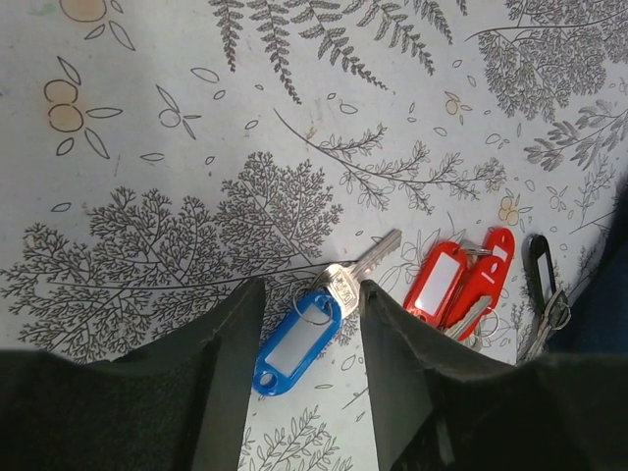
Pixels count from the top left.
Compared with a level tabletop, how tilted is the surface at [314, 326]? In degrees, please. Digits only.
10

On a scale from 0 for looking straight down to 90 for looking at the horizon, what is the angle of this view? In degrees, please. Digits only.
25

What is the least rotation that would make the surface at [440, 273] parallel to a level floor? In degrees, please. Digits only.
5

